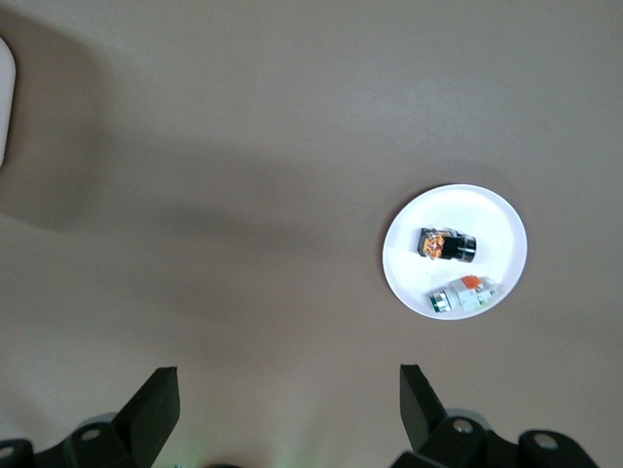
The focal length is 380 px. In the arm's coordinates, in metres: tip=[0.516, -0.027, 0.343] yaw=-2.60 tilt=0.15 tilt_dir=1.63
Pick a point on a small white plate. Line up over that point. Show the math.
Small white plate: at (487, 219)
Going straight down, the gripper lands at: (321, 214)
Offset right in the picture ~ 0.215 m
Offset up in the picture ~ -0.006 m
Picture right, in the arm's axes = (cos(yaw), sin(yaw)) = (cos(-2.60), sin(-2.60)) = (-0.857, -0.516)
Picture up, in the arm's axes = (-sin(yaw), cos(yaw)) = (0.516, -0.857)
Move = offset right * picture right + offset up * picture up = 0.215 * (-0.857, -0.516) + (-0.006) * (0.516, -0.857) = (-0.187, -0.106) m
New position = tip + move = (0.516, -0.027) + (-0.187, -0.106) = (0.329, -0.133) m
Distance to move = sqrt((-0.187)**2 + (-0.106)**2) = 0.215 m
Lined up already (within 0.02 m)? 0.215 >= 0.02, so no
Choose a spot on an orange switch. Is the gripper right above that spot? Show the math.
Orange switch: at (448, 245)
Going straight down, the gripper lands at: (321, 214)
Offset right in the picture ~ 0.160 m
Offset up in the picture ~ -0.032 m
Picture right, in the arm's axes = (cos(yaw), sin(yaw)) = (cos(-2.60), sin(-2.60)) = (-0.857, -0.516)
Picture up, in the arm's axes = (-sin(yaw), cos(yaw)) = (0.516, -0.857)
Move = offset right * picture right + offset up * picture up = 0.160 * (-0.857, -0.516) + (-0.032) * (0.516, -0.857) = (-0.154, -0.055) m
New position = tip + move = (0.516, -0.027) + (-0.154, -0.055) = (0.362, -0.082) m
Distance to move = sqrt((-0.154)**2 + (-0.055)**2) = 0.164 m
Lined up (within 0.02 m)? 0.164 >= 0.02, so no
